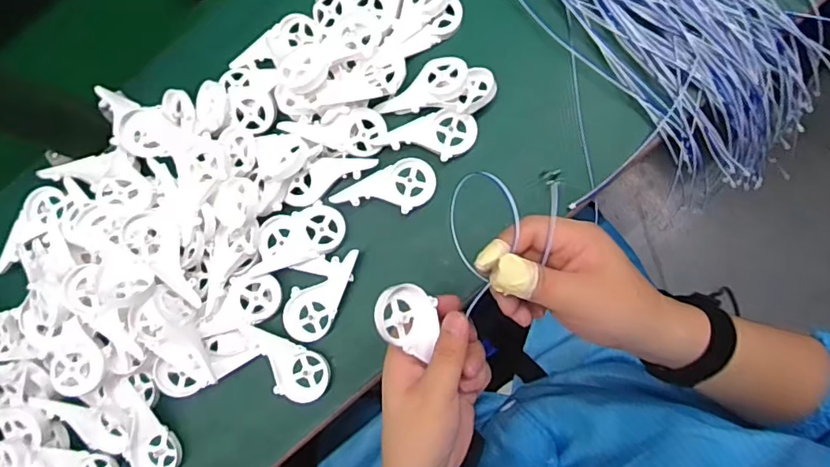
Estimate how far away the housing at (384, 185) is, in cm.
48.7
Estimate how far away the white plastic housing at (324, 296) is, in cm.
48.1
